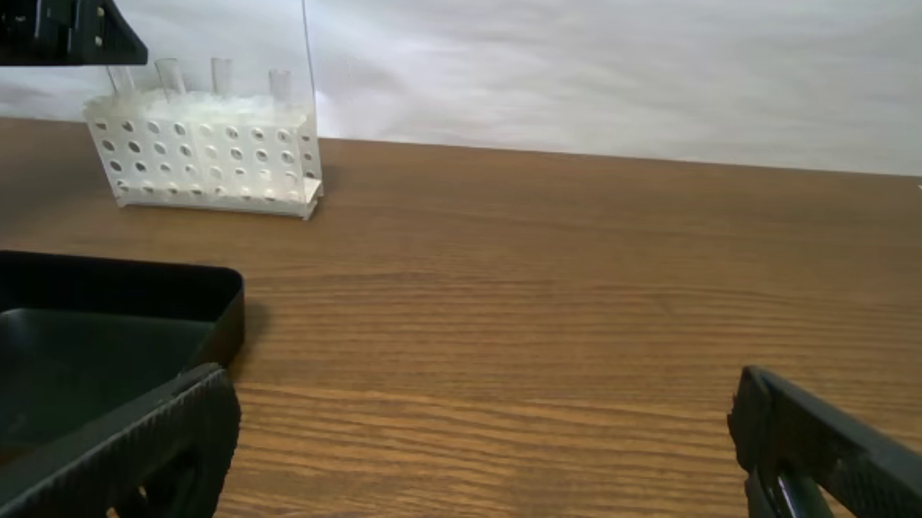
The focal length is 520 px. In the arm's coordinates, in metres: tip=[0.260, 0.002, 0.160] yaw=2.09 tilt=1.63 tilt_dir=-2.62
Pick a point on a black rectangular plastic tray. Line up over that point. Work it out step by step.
Black rectangular plastic tray: pixel (99, 324)
Where the gripper would land: below the image
Error right in the image ≈ -0.255 m
Error up in the image ≈ 0.170 m
Image right, in the arm's axes = (cos(yaw), sin(yaw)) = (cos(2.09), sin(2.09)) = (-0.496, 0.868)
Image up, in the arm's axes = (-sin(yaw), cos(yaw)) = (-0.868, -0.496)
Move = error right × image right + error up × image up = -0.255 × (-0.496, 0.868) + 0.170 × (-0.868, -0.496) = (-0.021, -0.306) m
Goal = tip + move = (0.260, 0.002) + (-0.021, -0.306) = (0.239, -0.304) m
Distance to move = √((-0.021)² + (-0.306)²) = 0.307 m
Lined up before moving (within 0.02 m)? 0.307 ≥ 0.02, so no
